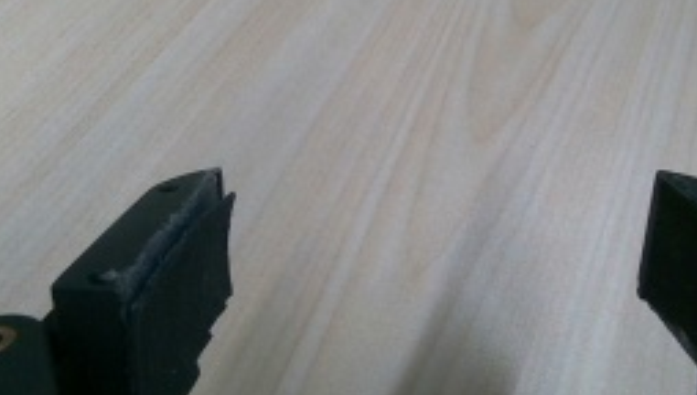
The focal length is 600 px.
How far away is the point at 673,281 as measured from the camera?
86mm

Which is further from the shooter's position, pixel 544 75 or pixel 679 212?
pixel 544 75

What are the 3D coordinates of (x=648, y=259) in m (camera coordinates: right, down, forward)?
(0.048, 0.010, 0.092)

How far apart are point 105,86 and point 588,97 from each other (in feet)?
0.410

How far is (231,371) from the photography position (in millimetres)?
118

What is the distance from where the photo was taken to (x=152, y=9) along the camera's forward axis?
0.152 meters

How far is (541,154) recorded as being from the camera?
15.0 cm

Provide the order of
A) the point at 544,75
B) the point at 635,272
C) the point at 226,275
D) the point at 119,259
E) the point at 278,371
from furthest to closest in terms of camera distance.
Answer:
the point at 544,75, the point at 635,272, the point at 278,371, the point at 226,275, the point at 119,259

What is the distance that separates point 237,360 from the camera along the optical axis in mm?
119

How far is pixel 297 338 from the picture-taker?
0.123 meters

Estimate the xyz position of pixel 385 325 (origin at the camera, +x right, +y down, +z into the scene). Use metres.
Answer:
(0.008, 0.027, 0.126)

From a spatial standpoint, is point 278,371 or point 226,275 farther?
point 278,371

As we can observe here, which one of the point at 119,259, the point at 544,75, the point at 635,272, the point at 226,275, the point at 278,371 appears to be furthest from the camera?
the point at 544,75

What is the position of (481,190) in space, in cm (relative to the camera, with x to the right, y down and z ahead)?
(3.3, -0.2, 14.3)

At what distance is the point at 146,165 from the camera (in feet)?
0.439

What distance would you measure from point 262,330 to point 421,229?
0.137 ft

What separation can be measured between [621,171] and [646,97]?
0.093 feet

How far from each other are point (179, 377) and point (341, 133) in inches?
3.12

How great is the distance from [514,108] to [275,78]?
0.063 metres

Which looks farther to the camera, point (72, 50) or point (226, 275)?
point (72, 50)

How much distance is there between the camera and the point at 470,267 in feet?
0.441

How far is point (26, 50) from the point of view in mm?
141

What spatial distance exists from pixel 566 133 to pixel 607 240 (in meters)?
0.031
